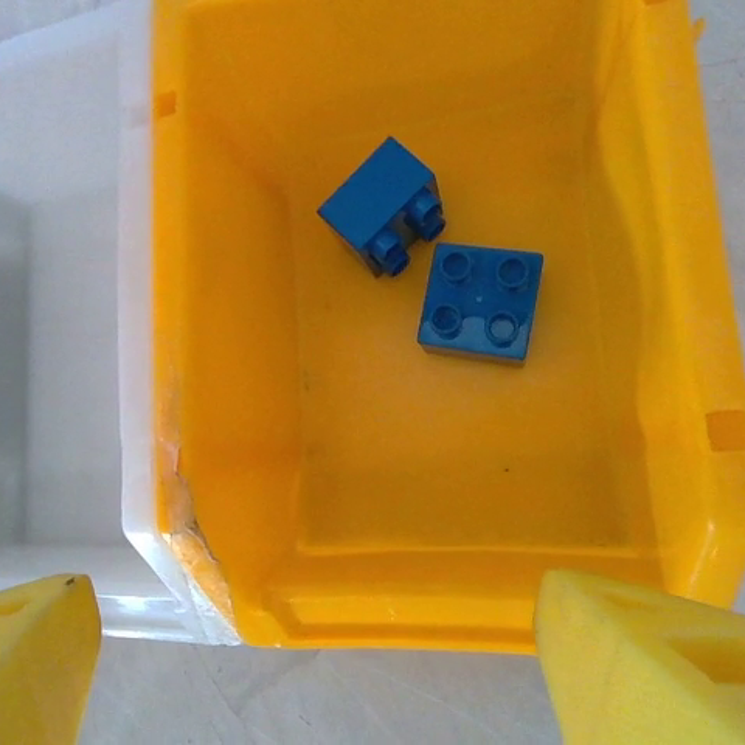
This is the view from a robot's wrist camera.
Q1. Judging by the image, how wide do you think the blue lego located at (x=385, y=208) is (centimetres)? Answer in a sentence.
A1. A gripper closing on the blue lego located at (x=385, y=208) needs an opening of about 3.1 centimetres.

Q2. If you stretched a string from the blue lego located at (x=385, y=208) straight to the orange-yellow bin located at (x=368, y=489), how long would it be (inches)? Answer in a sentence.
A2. The orange-yellow bin located at (x=368, y=489) lies at a distance from the blue lego located at (x=385, y=208) of about 3.5 inches.

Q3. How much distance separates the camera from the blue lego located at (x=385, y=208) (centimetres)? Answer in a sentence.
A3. The camera is separated from the blue lego located at (x=385, y=208) by 17.8 centimetres.

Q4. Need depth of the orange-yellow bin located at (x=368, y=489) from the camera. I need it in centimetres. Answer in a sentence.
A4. The orange-yellow bin located at (x=368, y=489) lies at roughly 20.1 centimetres from the camera.

